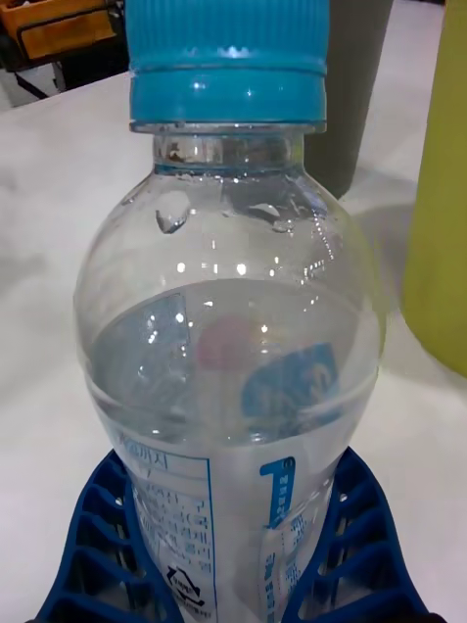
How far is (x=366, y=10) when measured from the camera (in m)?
0.297

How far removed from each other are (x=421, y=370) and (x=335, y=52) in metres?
0.262

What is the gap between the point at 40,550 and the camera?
235 millimetres

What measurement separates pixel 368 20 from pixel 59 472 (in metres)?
0.417

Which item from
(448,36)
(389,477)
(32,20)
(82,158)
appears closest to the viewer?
(448,36)

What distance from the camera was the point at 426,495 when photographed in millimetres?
235

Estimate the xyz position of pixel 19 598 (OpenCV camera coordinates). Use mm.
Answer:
(-125, 167, 219)

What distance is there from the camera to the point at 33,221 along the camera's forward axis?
1.614 ft

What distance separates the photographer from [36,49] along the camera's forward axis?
1031mm

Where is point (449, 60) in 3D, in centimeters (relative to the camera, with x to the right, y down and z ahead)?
(10.6, -12.3, 18.8)

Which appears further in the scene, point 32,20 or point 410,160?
point 32,20

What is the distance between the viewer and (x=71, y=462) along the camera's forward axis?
271mm

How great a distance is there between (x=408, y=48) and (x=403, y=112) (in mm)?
273

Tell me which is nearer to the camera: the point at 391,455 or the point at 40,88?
the point at 391,455

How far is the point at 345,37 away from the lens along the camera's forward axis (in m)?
0.304

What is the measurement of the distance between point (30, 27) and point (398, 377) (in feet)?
4.085

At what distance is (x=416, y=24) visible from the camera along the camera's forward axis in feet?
2.666

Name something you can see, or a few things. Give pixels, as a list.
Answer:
- plastic bottle (229, 320)
